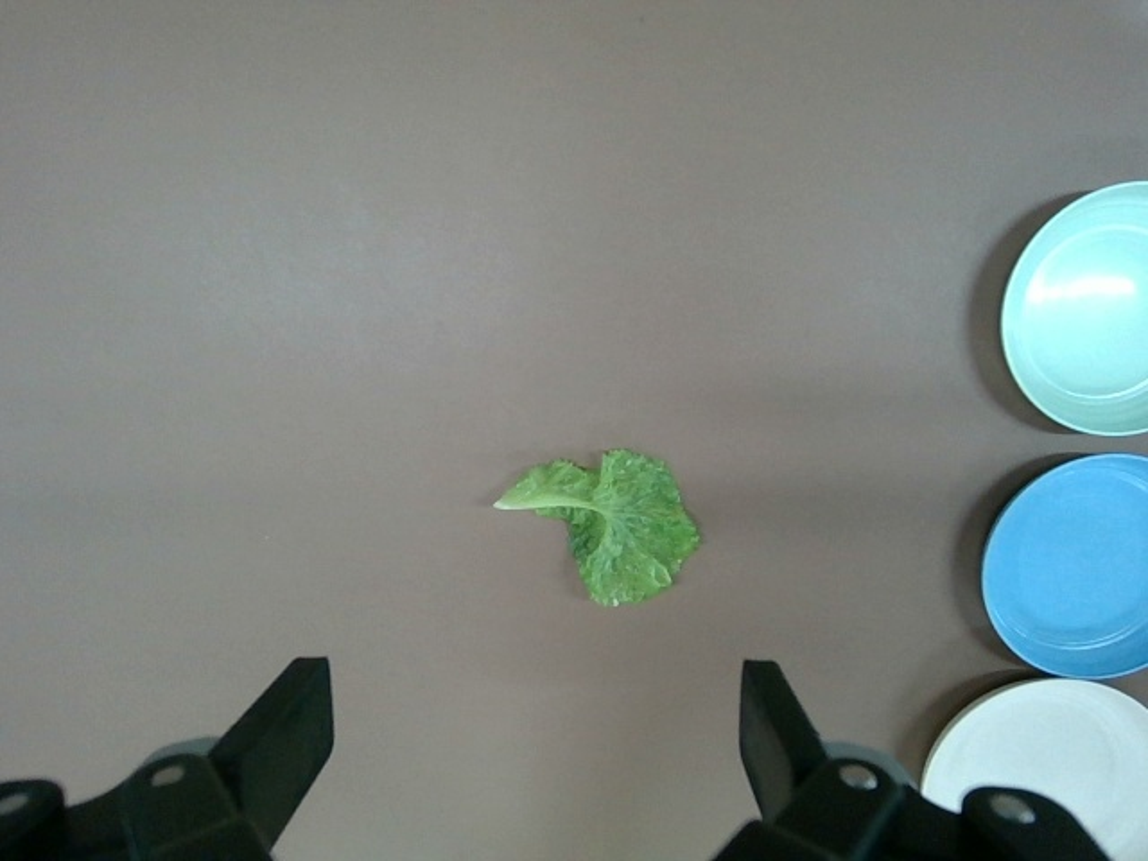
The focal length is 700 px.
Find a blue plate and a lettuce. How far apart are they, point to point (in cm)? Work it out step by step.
Blue plate: pixel (1066, 555), depth ≈ 60.0 cm
Lettuce: pixel (632, 528), depth ≈ 59.2 cm
Gap across the image ≈ 38.0 cm
Depth gap = 60.0 - 59.2 = 0.8 cm
Total distance = √(gap across the image² + depth gap²) = √(38.0² + 0.8²) = 38.0 cm
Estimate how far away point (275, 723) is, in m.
0.123
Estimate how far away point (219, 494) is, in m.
0.610
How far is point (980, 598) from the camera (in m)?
0.614
